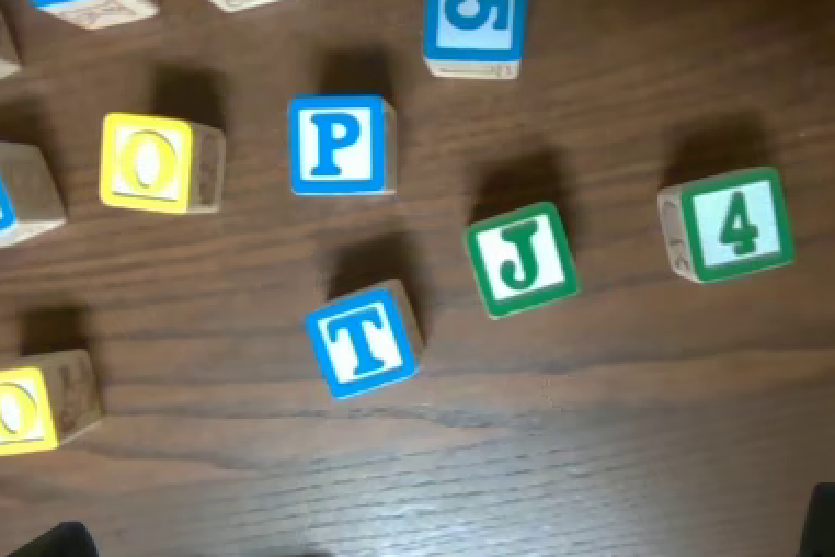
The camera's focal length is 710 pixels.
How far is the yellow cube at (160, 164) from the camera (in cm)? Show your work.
True span ≈ 4.0 cm
Opposite edges: (100, 159), (225, 171)
Span in pixels = √((225 - 100)² + (171 - 159)²) = 126 px
Distance from the camera = focal length · true span / span in pixels = 710 · 4.0 / 126 = 22.5 cm
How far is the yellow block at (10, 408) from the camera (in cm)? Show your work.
True span ≈ 3.0 cm
Opposite edges: (3, 371), (19, 455)
Span in pixels = √((19 - 3)² + (455 - 371)²) = 86 px
Distance from the camera = focal length · true span / span in pixels = 710 · 3.0 / 86 = 24.8 cm
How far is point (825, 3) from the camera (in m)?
0.230
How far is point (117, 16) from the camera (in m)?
0.244
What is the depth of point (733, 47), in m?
0.235
